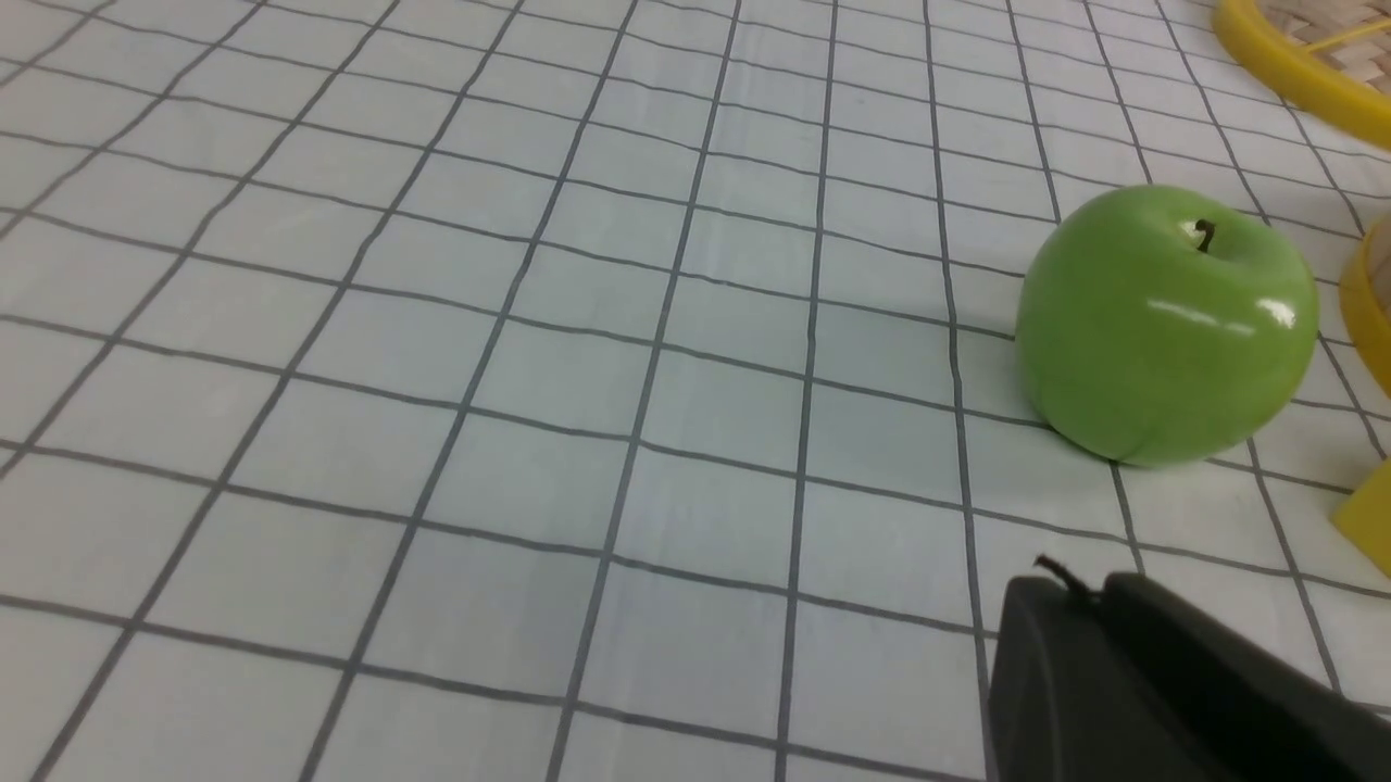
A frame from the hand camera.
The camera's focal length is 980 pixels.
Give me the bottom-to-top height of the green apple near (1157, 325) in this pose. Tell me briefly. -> It's 6.8 centimetres tall.
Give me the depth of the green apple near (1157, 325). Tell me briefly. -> It's 25.9 centimetres away.
